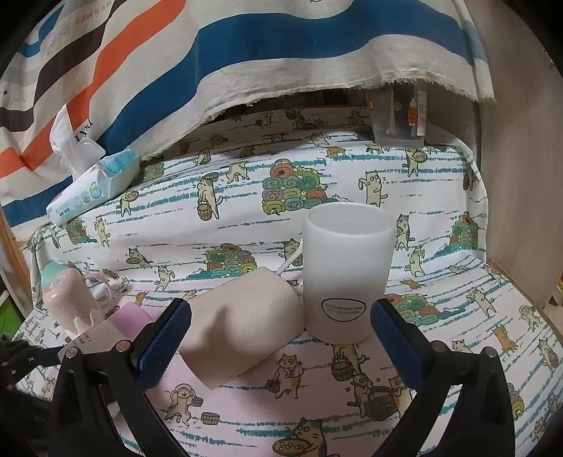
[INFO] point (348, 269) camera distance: 14.5 cm.
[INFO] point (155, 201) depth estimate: 24.5 cm.
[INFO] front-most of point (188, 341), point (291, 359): Point (188, 341).
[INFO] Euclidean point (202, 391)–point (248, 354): 6.3 cm.
